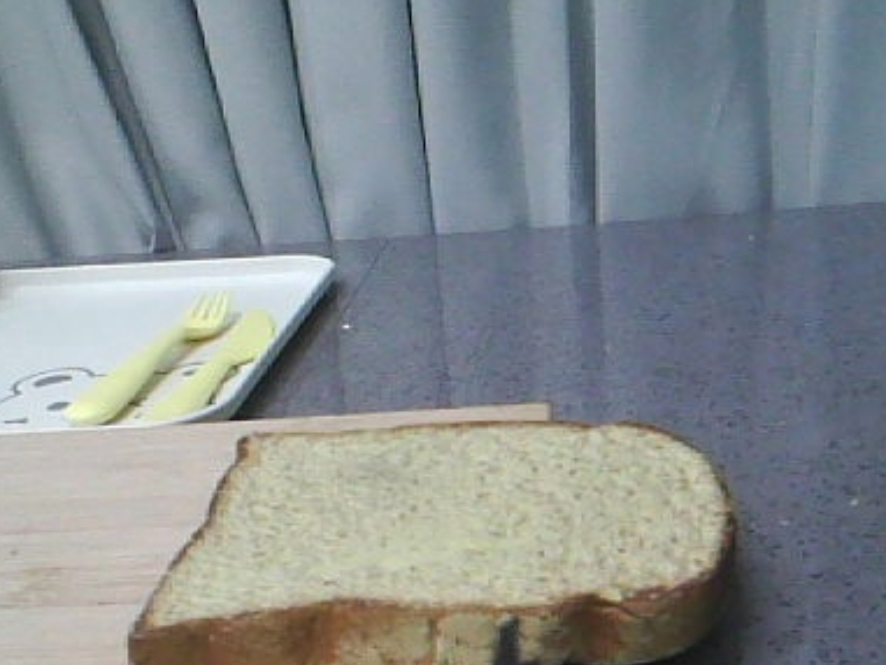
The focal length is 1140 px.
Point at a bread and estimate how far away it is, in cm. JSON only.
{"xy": [354, 552], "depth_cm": 28.7}
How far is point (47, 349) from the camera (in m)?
0.579
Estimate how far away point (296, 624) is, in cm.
26.3
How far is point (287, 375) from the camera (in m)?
0.519
